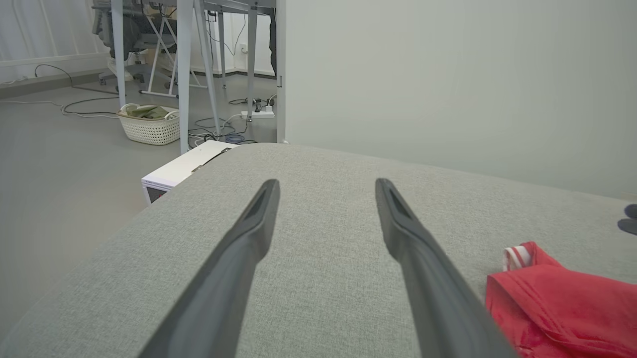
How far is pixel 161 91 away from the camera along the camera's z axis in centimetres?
221.5

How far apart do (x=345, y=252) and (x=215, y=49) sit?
111.92 inches

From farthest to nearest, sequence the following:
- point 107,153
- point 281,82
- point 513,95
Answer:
point 107,153 > point 281,82 > point 513,95

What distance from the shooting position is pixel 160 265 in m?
0.259

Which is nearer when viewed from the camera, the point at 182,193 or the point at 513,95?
the point at 182,193

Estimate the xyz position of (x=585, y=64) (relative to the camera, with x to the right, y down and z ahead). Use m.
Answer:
(0.605, -0.242, 0.512)

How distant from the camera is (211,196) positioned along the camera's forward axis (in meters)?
0.369

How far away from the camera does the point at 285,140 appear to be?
0.859 metres

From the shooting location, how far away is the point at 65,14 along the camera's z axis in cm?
204.6

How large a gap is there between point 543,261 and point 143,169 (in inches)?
54.79

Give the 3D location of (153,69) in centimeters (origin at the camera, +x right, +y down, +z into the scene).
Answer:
(-153.0, -94.1, 218.9)

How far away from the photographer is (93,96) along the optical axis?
211.4cm

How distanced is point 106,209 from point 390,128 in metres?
1.065

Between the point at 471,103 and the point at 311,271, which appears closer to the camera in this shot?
the point at 311,271

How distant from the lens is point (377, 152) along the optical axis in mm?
769

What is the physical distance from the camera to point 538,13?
50.1 centimetres

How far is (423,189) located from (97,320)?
43.6 centimetres

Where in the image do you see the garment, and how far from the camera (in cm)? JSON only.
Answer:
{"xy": [557, 299], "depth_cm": 20.7}
